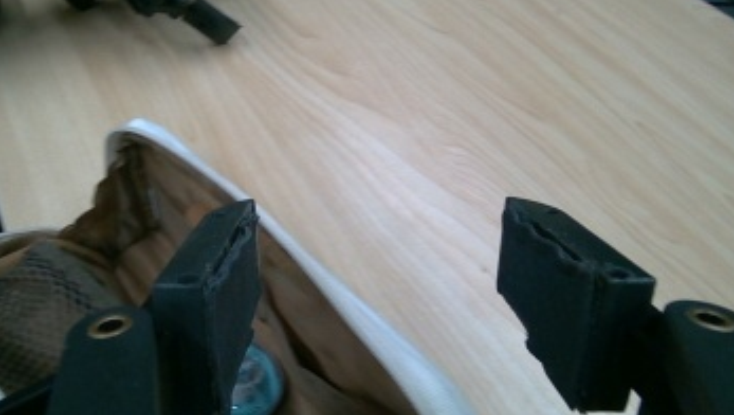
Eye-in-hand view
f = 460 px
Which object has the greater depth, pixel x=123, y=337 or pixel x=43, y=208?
Pixel x=43, y=208.
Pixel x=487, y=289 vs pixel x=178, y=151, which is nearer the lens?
Pixel x=178, y=151.
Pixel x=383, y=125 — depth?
About 13 in.
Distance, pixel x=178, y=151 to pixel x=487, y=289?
About 7 in.
